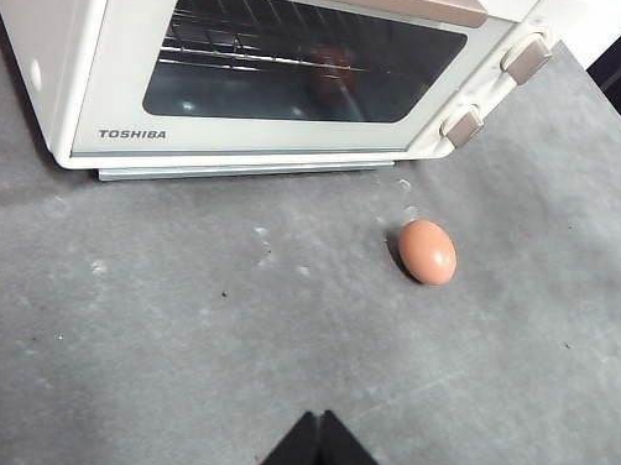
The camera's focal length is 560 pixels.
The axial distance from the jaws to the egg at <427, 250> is 35 cm.
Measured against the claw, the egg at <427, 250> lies right.
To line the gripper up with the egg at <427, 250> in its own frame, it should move 9 cm to the right and 6 cm down.
